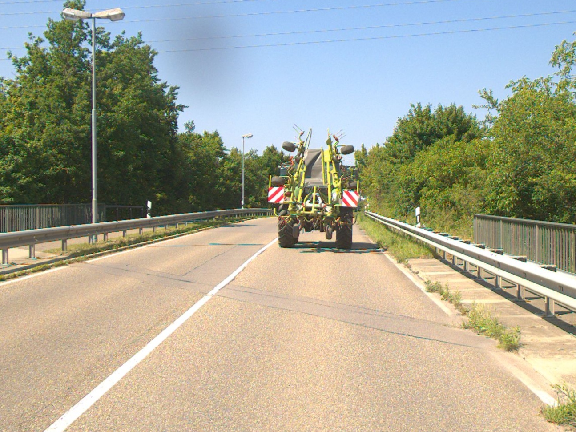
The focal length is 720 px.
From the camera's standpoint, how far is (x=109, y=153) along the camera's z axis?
35027mm

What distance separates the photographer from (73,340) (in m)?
7.78

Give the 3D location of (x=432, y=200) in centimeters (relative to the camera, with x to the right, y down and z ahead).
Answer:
(645, -66, 3177)

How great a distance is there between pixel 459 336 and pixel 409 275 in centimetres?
647

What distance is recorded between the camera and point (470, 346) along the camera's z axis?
7367 mm

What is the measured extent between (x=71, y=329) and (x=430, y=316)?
4.52 meters

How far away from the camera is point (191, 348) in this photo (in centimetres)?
738

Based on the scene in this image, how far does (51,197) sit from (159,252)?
14085 mm

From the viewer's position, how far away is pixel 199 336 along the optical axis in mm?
8023

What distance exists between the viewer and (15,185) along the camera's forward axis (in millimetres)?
28248

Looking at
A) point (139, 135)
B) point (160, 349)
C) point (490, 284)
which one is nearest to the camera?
point (160, 349)

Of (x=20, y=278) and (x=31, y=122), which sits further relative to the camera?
(x=31, y=122)

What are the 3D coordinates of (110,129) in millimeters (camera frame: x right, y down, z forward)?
(-8245, -3858, 33973)

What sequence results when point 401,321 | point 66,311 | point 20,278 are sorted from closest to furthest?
point 401,321
point 66,311
point 20,278

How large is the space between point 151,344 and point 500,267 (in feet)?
17.3

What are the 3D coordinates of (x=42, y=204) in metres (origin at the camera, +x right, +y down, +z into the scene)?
(-10.14, -0.45, 30.42)

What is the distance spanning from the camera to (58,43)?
35.3m

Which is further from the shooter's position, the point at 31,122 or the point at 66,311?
the point at 31,122

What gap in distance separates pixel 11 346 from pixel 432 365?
13.8 ft

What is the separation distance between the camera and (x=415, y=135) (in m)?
39.9

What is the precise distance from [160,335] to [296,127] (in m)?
13.1

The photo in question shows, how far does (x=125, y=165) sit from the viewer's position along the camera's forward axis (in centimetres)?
3804

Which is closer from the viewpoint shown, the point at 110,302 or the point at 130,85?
the point at 110,302
